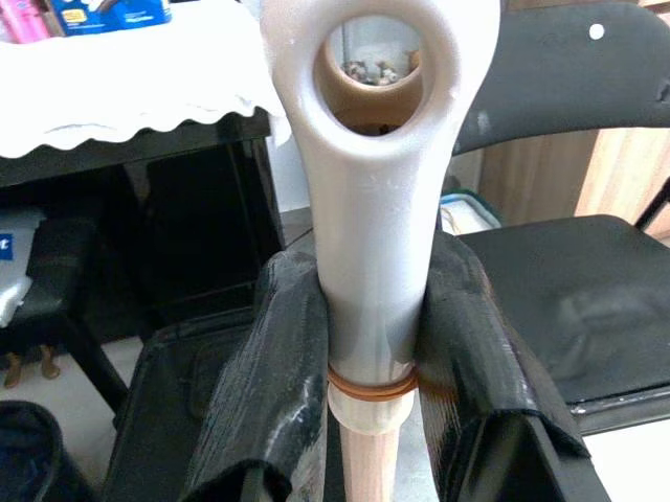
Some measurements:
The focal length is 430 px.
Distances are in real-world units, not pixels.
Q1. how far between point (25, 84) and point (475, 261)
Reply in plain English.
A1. The 3D distance between point (25, 84) and point (475, 261) comes to 59.3 cm.

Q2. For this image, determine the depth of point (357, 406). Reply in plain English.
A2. Point (357, 406) has a depth from the camera of 10.0 cm.

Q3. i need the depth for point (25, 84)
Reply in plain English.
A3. Point (25, 84) lies at roughly 49.2 cm from the camera.

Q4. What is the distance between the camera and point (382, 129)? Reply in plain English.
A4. In this image, the depth of point (382, 129) is roughly 7.0 cm.

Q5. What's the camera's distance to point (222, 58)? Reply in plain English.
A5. The camera is separated from point (222, 58) by 53.6 cm.

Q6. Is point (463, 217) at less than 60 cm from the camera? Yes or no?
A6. No

